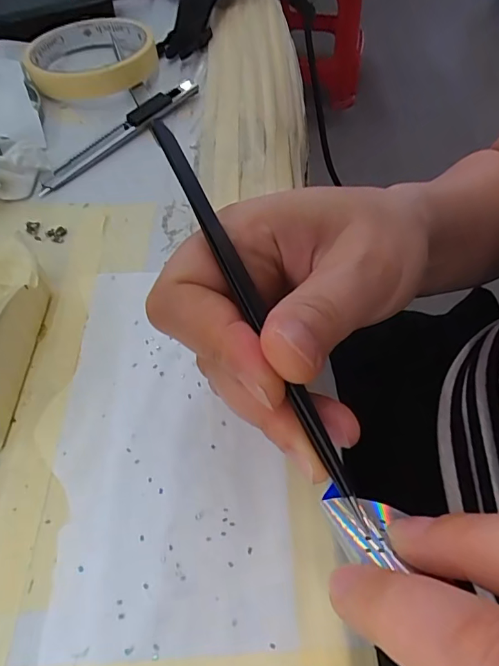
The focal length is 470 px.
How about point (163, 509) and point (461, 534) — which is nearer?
point (461, 534)

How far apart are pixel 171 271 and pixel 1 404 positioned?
95 mm

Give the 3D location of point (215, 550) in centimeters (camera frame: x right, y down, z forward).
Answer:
(-1.2, 7.5, 16.1)

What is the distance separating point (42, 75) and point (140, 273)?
17.5 centimetres

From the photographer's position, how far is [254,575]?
0.514 ft

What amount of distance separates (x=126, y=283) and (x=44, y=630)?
0.142 metres

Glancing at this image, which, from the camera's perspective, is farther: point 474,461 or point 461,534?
point 474,461

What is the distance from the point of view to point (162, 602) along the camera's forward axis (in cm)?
15.2

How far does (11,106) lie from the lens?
0.294 metres

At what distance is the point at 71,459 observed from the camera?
0.177 meters

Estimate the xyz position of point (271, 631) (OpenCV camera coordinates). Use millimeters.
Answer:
(7, 94, 147)

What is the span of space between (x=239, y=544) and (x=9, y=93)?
0.305 meters

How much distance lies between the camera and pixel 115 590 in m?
0.154

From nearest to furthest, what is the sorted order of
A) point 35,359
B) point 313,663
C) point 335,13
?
point 313,663
point 35,359
point 335,13

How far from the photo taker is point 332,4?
1.738 meters

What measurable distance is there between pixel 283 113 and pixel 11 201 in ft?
0.595

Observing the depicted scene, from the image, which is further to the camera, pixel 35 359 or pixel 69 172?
pixel 69 172

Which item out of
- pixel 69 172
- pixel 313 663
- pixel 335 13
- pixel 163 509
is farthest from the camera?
pixel 335 13

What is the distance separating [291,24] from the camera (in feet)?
1.291

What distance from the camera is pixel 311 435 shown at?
128mm

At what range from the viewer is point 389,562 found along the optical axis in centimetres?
11.8

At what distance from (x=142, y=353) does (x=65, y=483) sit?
0.061 meters

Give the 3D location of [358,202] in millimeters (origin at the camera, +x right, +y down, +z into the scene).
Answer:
(39, -46, 165)
